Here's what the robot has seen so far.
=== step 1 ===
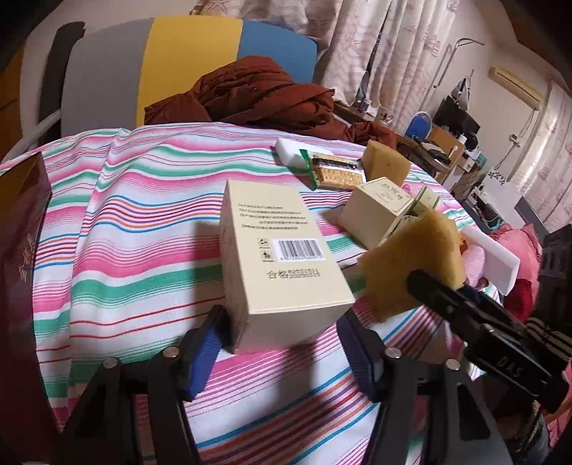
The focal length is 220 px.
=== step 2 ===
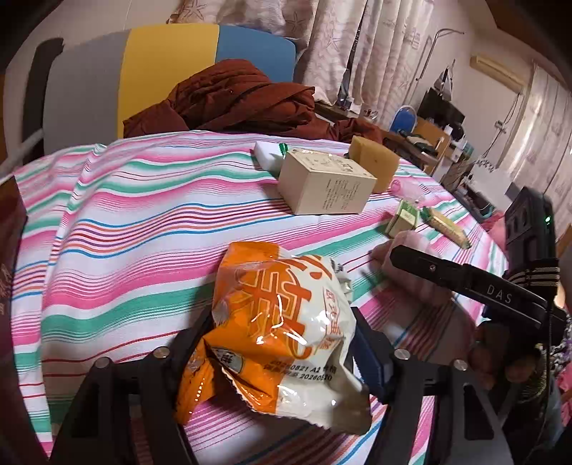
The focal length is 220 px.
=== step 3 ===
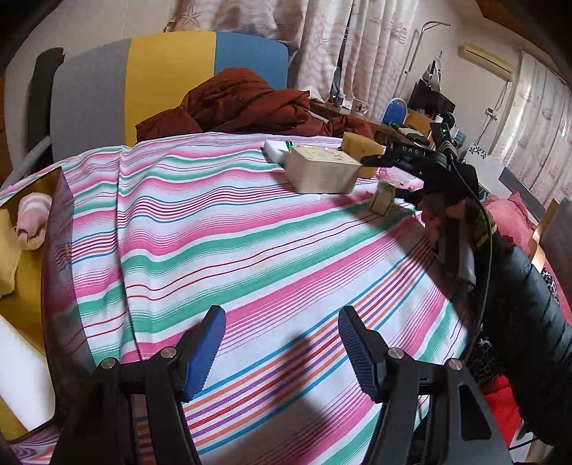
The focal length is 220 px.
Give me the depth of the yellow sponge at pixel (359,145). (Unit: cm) 33.7 cm
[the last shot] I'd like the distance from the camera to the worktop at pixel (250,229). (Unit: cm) 20.6 cm
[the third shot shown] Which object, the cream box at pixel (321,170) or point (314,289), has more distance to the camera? the cream box at pixel (321,170)
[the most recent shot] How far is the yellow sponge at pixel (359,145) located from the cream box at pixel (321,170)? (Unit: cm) 13.7 cm
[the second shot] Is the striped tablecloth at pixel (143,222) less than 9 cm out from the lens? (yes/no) no
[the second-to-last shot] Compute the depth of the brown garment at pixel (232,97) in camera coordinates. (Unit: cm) 29.9 cm
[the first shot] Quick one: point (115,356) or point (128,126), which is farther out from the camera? point (128,126)
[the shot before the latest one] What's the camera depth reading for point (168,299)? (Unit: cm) 11.5 cm
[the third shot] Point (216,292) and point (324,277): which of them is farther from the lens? point (324,277)
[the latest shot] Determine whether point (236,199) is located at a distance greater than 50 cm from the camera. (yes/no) no
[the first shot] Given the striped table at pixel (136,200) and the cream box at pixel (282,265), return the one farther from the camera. the striped table
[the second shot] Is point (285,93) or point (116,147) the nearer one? point (116,147)
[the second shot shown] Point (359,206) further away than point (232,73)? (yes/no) no
